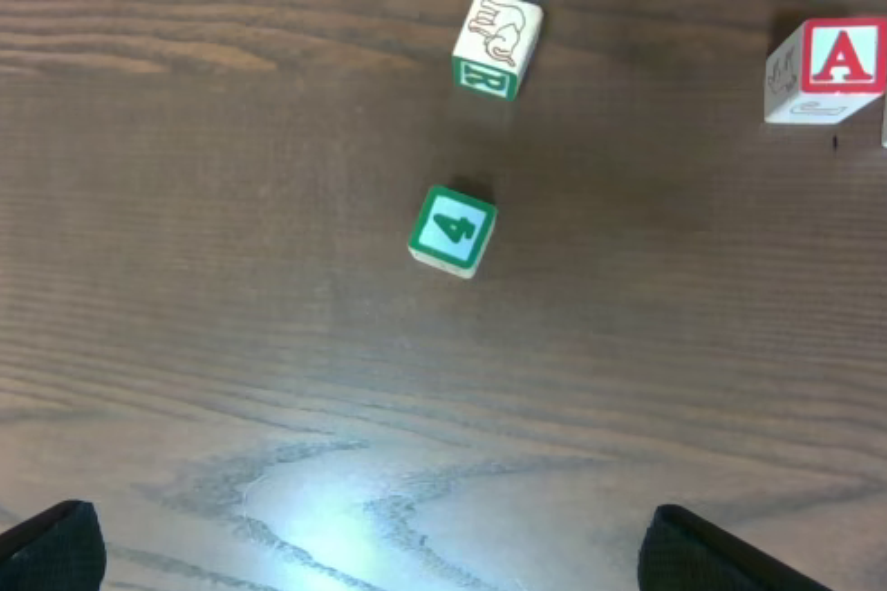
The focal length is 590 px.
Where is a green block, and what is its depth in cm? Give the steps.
Location: (488, 80)
Endpoints: (454, 70), (517, 88)
Size in the image = √((517 − 454)² + (88 − 70)²) = 66 px
Actual size ≈ 2.9 cm
Distance = focal length × actual size / size in the image = 590 × 2.9 / 66 = 25.9 cm
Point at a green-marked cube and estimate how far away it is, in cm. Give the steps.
Location: (456, 217)
Endpoints: (437, 268), (466, 196)
Size in the image = √((466 − 437)² + (268 − 196)²) = 78 px
Actual size ≈ 3.2 cm
Distance = focal length × actual size / size in the image = 590 × 3.2 / 78 = 24.2 cm
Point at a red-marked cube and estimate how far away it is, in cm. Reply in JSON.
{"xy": [824, 80], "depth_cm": 22.5}
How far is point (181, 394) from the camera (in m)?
0.298
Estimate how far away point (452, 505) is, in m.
0.273
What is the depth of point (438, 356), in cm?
27.7
